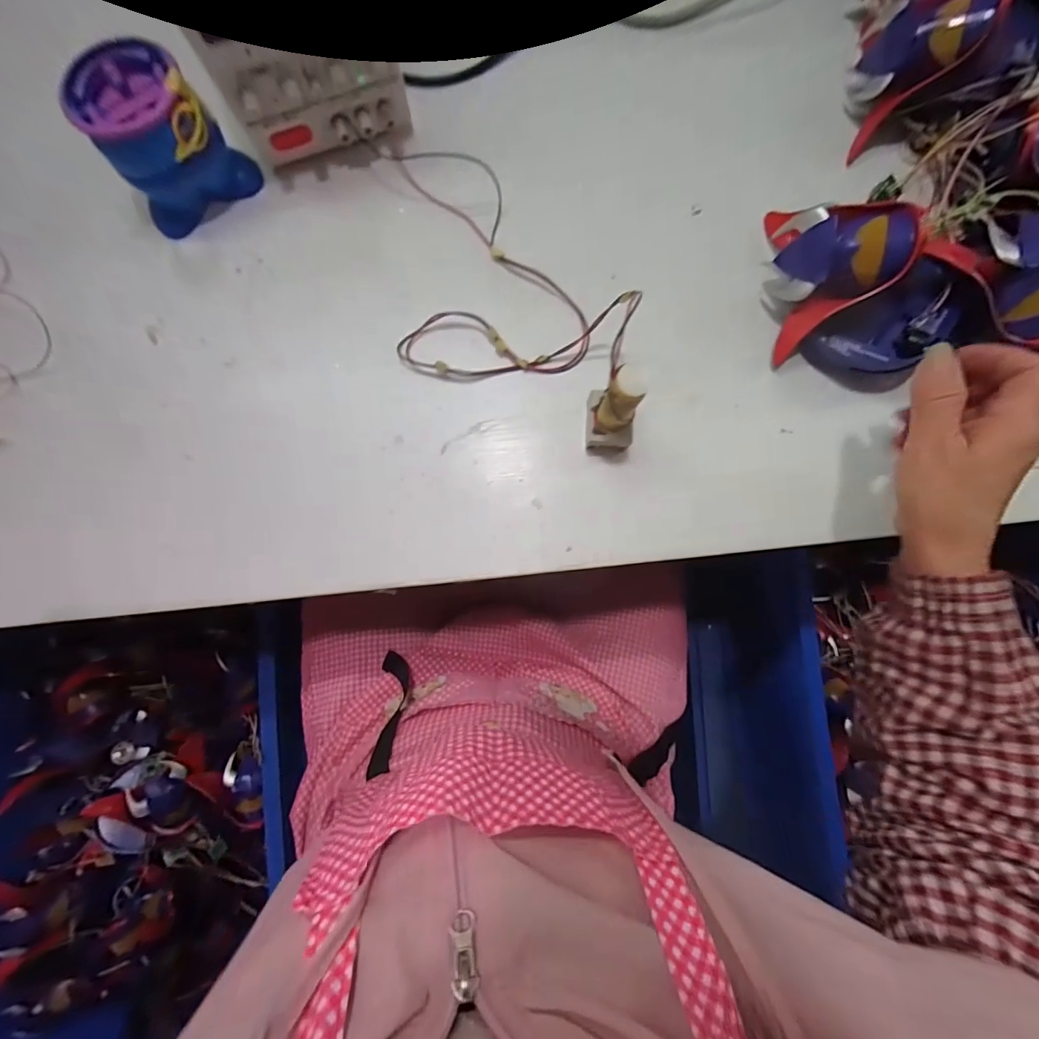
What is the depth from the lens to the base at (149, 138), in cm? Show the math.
Opposite edges: (89, 47), (214, 205)
Actual span parallel to the image plane ≈ 15.4 cm
Span in pixels = √((214 − 89)² + (205 − 47)²) = 201 px
Focal length ≈ 460 px
Depth = focal length × actual span / span in pixels = 460 × 15.4 / 201 = 35.2 cm
